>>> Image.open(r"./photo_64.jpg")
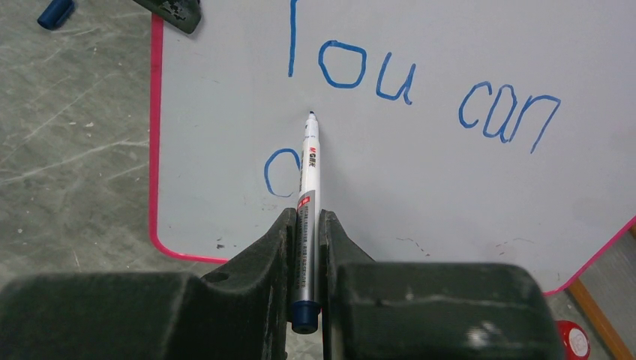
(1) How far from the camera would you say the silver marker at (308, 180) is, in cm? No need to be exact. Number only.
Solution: 15
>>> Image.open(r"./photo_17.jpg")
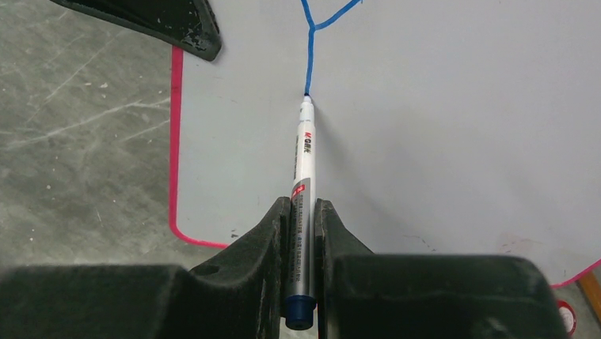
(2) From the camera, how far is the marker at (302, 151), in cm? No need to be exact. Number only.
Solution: 17
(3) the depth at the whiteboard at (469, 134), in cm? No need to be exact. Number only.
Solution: 23
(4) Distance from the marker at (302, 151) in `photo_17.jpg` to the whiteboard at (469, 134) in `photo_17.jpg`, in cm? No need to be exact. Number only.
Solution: 13
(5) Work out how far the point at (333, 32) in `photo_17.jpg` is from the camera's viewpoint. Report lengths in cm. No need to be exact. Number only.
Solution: 18
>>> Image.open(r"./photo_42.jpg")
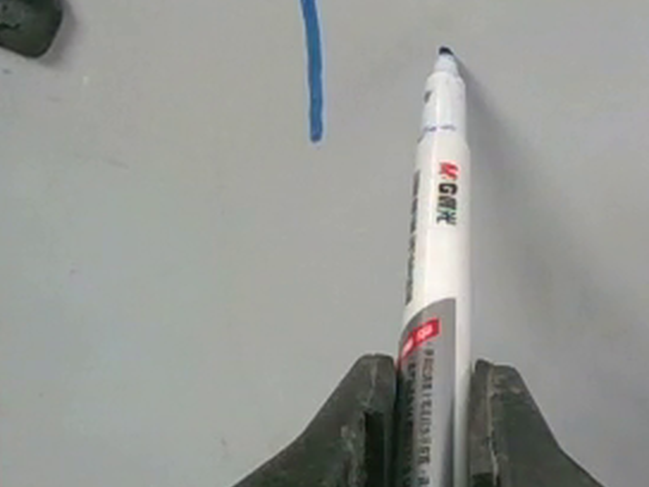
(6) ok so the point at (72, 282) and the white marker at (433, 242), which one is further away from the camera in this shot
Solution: point at (72, 282)
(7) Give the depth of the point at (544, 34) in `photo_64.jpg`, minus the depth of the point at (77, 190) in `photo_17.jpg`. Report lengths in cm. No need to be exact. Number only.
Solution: -12
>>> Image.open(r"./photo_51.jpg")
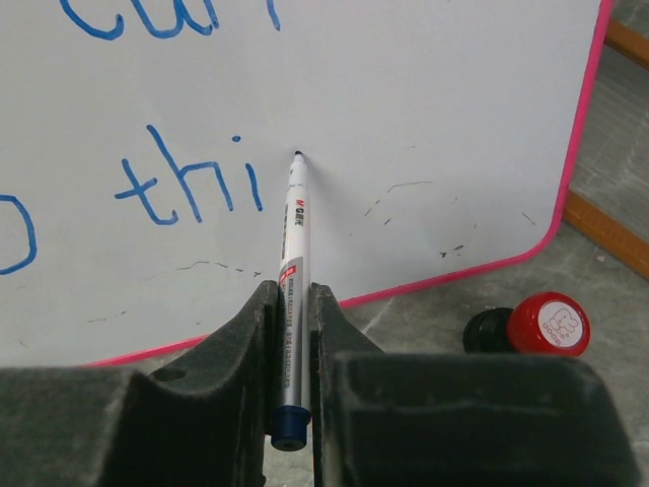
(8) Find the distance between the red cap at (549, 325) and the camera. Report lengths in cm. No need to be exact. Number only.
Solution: 22
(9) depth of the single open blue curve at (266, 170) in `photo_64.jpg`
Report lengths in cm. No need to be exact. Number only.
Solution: 23
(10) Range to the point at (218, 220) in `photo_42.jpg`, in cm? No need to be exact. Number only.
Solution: 24
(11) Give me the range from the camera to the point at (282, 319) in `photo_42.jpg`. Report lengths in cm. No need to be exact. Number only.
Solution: 26
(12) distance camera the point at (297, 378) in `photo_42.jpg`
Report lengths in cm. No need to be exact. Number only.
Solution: 27
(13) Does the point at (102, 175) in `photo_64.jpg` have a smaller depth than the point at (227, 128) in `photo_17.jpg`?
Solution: No.
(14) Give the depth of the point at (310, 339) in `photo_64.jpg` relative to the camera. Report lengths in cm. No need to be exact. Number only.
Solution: 29
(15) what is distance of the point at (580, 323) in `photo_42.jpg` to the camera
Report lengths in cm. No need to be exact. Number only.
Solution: 26
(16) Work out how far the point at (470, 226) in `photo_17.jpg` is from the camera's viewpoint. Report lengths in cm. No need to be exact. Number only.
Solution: 30
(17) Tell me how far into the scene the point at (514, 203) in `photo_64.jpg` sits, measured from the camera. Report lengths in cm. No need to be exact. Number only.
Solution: 27
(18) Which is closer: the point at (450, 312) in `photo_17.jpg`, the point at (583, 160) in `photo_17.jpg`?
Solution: point at (450, 312) in `photo_17.jpg`
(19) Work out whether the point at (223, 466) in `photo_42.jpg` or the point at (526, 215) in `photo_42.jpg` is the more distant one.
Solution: point at (223, 466) in `photo_42.jpg`
